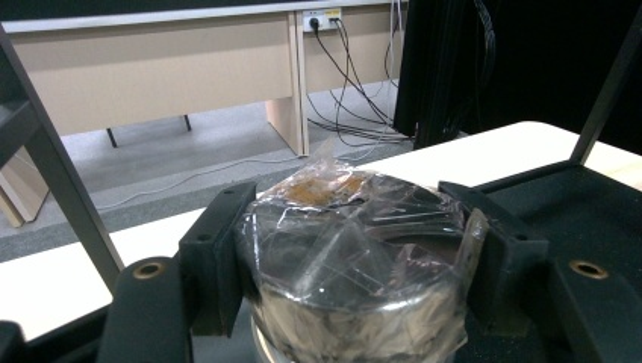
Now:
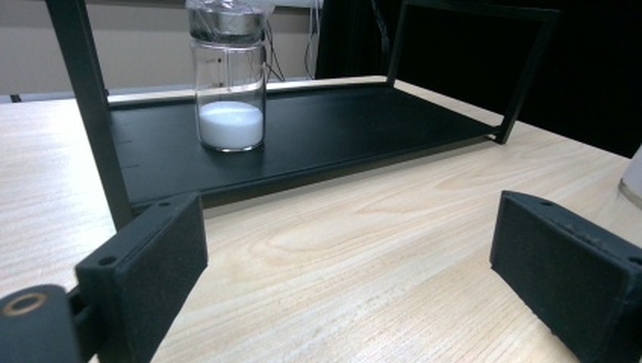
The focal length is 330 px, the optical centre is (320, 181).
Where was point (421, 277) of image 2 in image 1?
out of view
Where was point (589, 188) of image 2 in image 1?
out of view
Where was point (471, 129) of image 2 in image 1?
out of view
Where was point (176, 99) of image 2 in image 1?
hidden
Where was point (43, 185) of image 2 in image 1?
out of view
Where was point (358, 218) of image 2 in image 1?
out of view
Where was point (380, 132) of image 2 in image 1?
out of view
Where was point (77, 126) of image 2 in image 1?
hidden
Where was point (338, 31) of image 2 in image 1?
[428, 29]
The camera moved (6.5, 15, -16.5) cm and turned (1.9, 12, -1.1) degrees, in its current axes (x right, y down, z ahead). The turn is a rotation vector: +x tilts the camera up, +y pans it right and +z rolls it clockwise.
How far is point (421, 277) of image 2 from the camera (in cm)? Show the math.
Match in image 1: out of view, so can't triangulate
Depth ≈ 18.7 cm
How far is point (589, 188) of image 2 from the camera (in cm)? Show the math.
Match in image 1: out of view, so can't triangulate
Depth ≈ 30.4 cm
